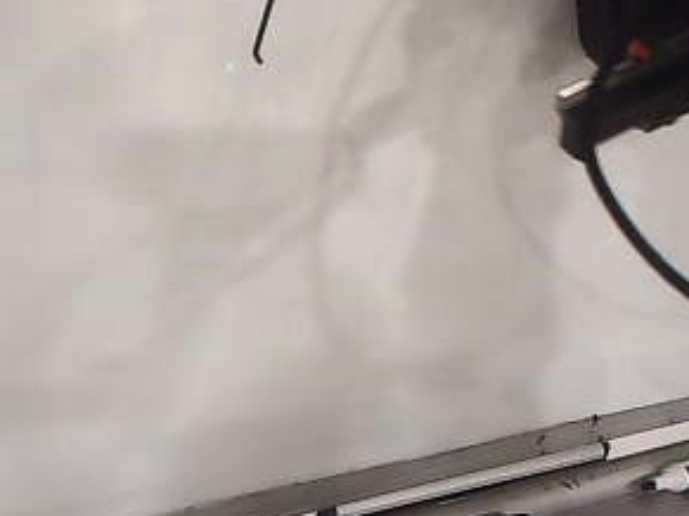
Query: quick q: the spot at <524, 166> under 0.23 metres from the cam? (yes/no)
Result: no
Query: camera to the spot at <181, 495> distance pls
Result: 0.459 metres
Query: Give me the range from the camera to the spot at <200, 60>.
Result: 0.344 metres
